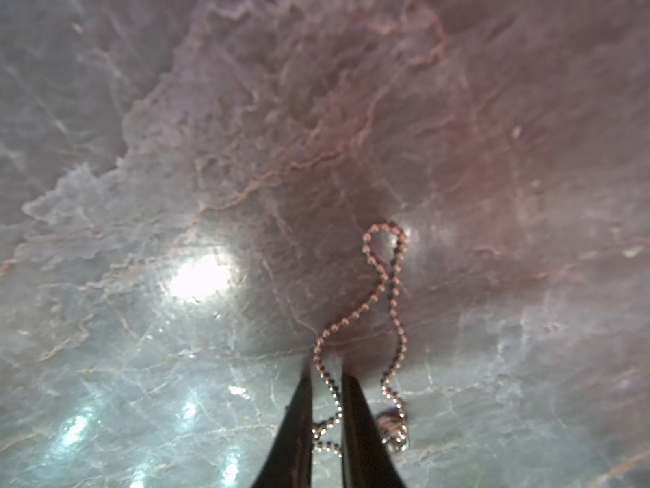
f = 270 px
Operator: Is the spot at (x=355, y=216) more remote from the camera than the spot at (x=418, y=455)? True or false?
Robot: false
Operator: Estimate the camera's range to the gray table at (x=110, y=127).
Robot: 57 millimetres
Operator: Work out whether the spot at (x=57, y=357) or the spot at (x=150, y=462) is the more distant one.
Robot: the spot at (x=150, y=462)
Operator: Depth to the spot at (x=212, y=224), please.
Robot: 67 millimetres
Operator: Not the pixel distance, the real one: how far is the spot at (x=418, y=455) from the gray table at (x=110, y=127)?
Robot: 154 millimetres
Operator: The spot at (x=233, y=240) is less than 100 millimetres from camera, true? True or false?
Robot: true
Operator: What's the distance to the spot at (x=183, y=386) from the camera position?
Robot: 94 millimetres
